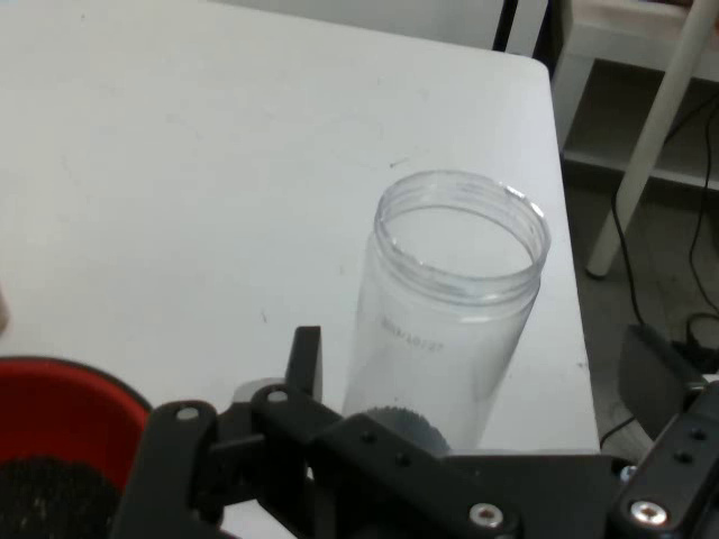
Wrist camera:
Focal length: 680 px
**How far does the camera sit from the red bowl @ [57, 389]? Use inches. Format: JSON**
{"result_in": 12.6}

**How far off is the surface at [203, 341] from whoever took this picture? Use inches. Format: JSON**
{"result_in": 16.4}

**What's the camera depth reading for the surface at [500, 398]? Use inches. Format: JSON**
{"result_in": 16.2}

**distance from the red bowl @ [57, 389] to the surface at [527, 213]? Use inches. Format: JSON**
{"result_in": 8.9}

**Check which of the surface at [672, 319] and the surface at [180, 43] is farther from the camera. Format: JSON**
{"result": "surface at [672, 319]"}

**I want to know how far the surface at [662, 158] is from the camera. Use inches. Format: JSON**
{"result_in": 49.9}

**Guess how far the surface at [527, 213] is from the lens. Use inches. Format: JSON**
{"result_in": 9.8}

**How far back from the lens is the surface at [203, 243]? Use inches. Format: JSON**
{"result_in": 19.1}

